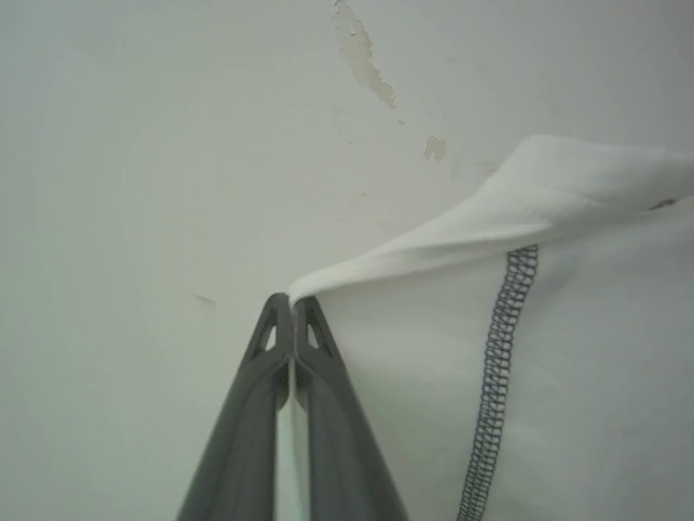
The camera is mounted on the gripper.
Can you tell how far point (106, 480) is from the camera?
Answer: 20.2 centimeters.
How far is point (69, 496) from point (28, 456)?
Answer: 3.6 centimeters.
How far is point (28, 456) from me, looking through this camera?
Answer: 18.8 centimeters.
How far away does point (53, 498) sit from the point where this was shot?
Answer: 19.7 centimeters.
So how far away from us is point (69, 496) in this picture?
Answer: 19.9 centimeters.
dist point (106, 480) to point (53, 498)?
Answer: 3.7 centimeters.
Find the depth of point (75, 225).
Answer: 15.9 centimeters.
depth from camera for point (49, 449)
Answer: 19.0 centimeters.
